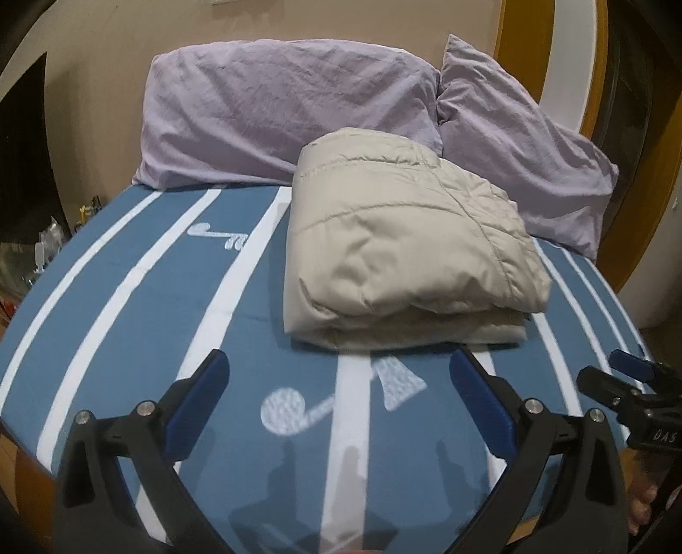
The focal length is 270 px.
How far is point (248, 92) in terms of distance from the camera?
1.180 feet

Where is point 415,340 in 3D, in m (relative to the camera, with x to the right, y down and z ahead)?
(0.065, 0.056, 0.224)

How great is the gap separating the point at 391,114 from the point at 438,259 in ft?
1.171

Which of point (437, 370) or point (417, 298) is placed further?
point (437, 370)

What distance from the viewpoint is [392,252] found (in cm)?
19.1

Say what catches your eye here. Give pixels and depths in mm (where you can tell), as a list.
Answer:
- beige padded jacket (403, 247): 191 mm
- bed (104, 284)

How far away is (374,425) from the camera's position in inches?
6.95

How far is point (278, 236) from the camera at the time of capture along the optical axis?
13.27 inches

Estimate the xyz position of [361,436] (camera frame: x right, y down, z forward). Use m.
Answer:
(0.015, 0.116, 0.169)

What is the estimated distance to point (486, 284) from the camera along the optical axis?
19.1 centimetres

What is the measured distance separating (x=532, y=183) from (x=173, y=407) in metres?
0.616

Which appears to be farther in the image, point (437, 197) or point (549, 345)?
point (549, 345)

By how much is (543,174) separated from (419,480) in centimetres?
59.0

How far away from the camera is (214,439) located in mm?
147

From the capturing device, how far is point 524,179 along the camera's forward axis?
416 mm

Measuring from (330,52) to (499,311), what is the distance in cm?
48.5

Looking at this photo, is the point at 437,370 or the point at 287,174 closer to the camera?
the point at 437,370

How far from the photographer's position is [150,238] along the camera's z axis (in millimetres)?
300
